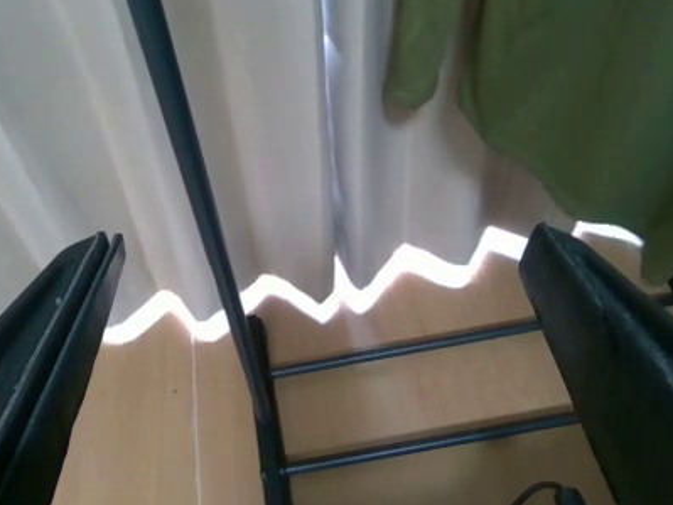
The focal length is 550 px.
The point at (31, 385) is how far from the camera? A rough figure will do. Roughly 116 mm.
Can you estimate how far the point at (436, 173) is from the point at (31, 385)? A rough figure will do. About 789 mm, straight-line.
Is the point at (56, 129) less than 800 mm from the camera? yes
